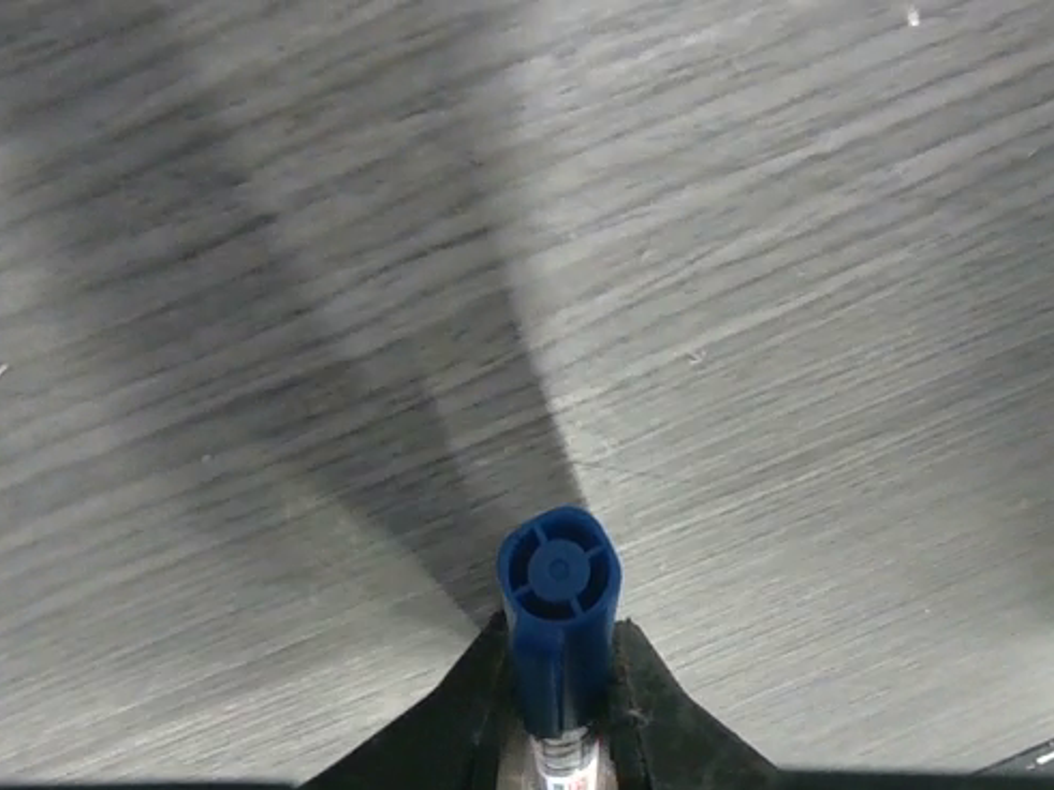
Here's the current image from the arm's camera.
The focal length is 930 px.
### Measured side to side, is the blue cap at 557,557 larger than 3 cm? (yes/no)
No

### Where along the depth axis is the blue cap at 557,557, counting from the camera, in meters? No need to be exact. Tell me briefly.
The depth of the blue cap at 557,557 is 0.10 m.

